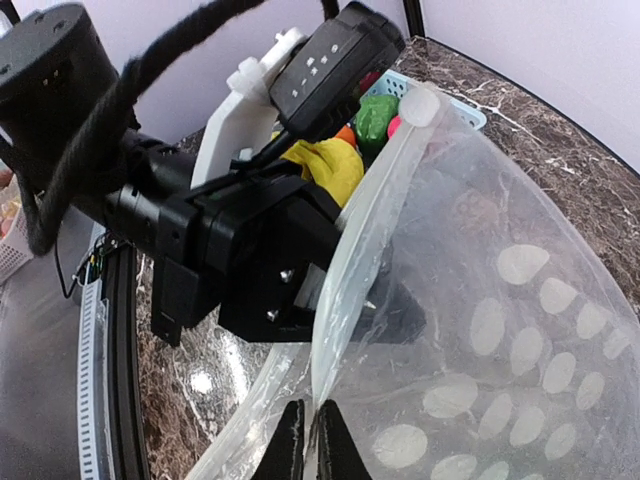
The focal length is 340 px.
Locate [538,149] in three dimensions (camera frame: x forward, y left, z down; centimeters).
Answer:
(38.7, -31.2, -12.5)

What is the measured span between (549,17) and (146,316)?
733 mm

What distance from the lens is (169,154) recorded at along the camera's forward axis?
150 millimetres

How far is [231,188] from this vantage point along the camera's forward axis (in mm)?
125

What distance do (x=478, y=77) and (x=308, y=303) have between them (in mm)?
573

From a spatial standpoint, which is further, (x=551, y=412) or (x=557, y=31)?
(x=557, y=31)

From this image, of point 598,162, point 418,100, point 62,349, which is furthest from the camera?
point 62,349

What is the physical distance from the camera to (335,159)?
1.219 feet

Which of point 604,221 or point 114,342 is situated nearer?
point 604,221

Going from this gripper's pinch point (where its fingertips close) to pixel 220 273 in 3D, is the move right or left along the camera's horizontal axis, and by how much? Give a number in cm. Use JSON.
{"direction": "left", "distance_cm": 3.2}

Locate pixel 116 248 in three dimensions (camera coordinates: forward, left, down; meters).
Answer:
(0.533, 0.339, 0.014)

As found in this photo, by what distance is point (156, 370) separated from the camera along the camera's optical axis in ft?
1.216

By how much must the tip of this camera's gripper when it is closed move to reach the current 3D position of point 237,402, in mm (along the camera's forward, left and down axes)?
(228, 76, 115)

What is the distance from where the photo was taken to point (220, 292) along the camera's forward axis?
12.3 centimetres

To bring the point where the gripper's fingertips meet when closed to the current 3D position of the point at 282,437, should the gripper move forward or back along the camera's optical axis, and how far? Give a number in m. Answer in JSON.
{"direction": "back", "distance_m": 0.022}

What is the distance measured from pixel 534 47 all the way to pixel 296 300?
1.873 ft

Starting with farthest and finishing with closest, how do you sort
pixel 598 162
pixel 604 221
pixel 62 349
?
pixel 62 349
pixel 598 162
pixel 604 221

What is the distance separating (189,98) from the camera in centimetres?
67.3

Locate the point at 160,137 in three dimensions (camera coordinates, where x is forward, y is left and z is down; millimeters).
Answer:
(706, 342, -235)

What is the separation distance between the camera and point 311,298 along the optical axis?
0.153 meters

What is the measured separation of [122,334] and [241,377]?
209 mm

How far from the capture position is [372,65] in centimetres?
10.2

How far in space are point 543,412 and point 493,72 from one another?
593mm

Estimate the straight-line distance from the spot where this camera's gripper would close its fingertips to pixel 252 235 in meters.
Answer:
0.063

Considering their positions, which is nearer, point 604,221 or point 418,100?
point 418,100

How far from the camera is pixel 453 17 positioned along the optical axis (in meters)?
0.569

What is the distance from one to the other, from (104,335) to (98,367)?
51 mm
